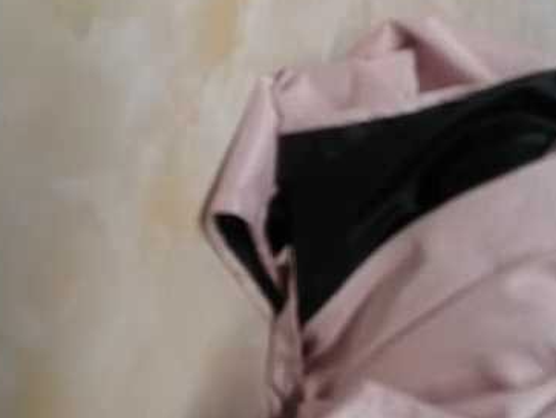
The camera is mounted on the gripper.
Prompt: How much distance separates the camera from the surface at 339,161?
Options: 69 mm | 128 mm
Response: 128 mm

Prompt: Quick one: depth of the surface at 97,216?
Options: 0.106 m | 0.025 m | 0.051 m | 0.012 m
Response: 0.106 m

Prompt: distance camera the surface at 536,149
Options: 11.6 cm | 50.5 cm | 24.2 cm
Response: 11.6 cm

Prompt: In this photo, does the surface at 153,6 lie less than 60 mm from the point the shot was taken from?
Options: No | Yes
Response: No

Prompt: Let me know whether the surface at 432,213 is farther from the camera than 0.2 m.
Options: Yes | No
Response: No

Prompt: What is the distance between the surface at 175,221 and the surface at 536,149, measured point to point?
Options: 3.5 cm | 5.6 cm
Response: 5.6 cm

